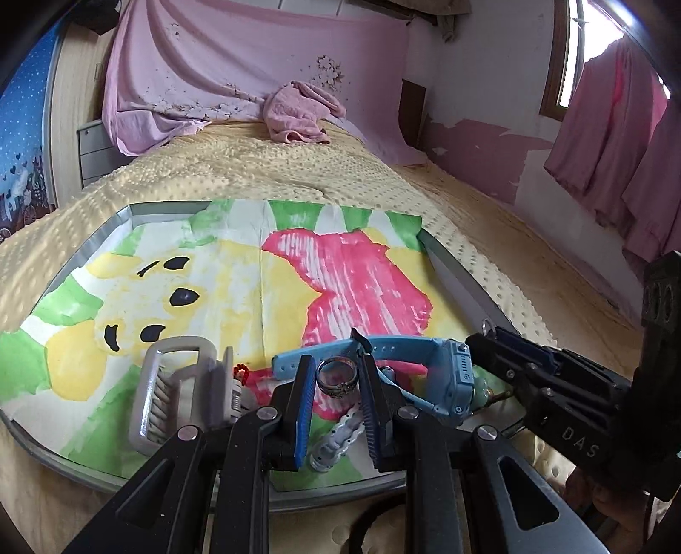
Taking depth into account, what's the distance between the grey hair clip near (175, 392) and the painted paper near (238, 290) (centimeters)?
The distance is about 10.1 centimeters.
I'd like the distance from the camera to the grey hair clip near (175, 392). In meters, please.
About 0.101 meters.
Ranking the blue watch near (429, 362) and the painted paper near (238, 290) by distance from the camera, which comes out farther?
It would be the painted paper.
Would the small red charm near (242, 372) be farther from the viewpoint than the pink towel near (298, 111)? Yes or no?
No.
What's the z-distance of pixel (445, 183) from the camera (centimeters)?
Around 101.2 centimeters.
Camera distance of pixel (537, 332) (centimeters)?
Pixel (537, 332) sits about 23.9 centimeters away.
